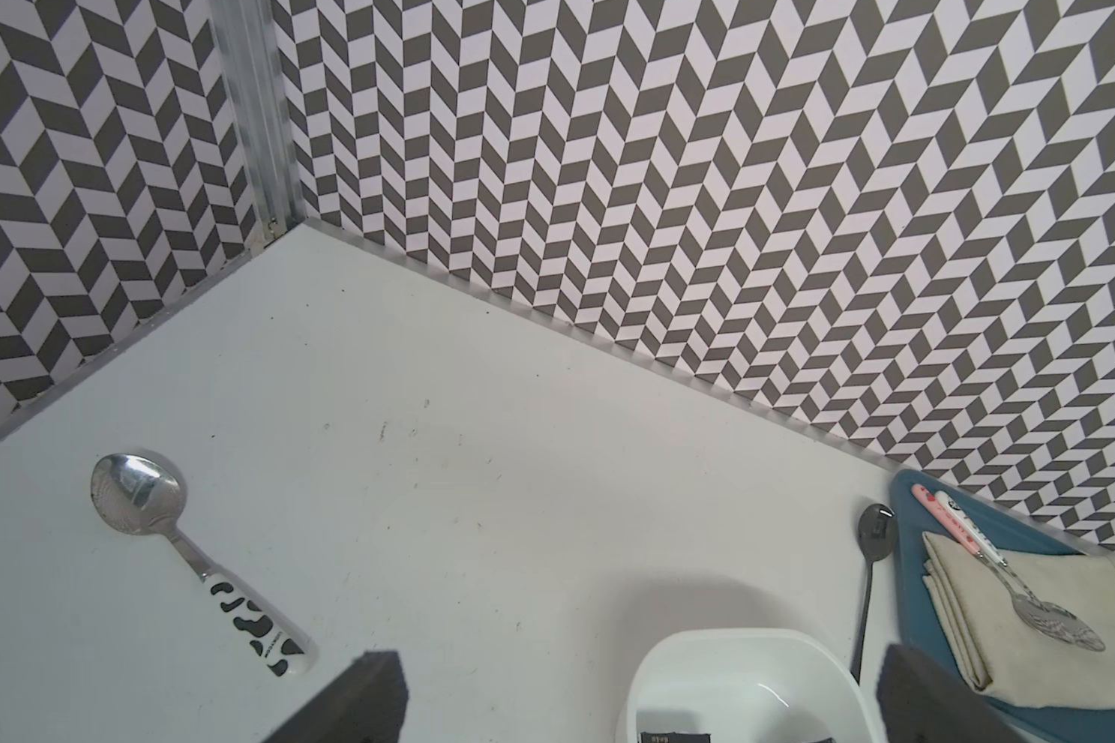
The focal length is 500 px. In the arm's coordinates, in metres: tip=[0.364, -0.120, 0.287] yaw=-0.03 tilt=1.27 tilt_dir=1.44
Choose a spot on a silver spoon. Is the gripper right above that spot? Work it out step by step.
Silver spoon: at (136, 492)
Where the gripper would land: below the picture
Gap right in the picture ≈ -0.231 m
Gap up in the picture ≈ 0.142 m
Picture right, in the arm's axes = (cos(yaw), sin(yaw)) = (cos(-0.03), sin(-0.03)) = (1.000, -0.030)
Picture up, in the arm's axes = (-sin(yaw), cos(yaw)) = (0.030, 1.000)
Move = gap right · picture right + gap up · picture up = -0.231 · (1.000, -0.030) + 0.142 · (0.030, 1.000) = (-0.227, 0.149) m
Goal = tip + move = (0.364, -0.120) + (-0.227, 0.149) = (0.137, 0.029) m
Length of the move = √((-0.227)² + 0.149²) = 0.272 m
Lined up (within 0.02 m)? 0.272 ≥ 0.02, so no
